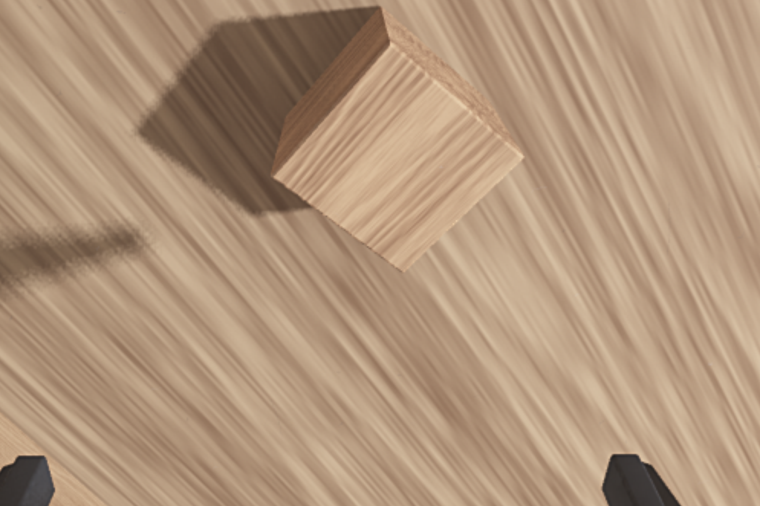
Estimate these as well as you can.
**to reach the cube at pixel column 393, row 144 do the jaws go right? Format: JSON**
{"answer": true}

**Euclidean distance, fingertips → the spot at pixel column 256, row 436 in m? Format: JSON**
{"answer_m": 0.175}

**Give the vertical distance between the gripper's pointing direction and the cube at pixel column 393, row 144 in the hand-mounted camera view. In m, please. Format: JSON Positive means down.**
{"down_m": -0.036}

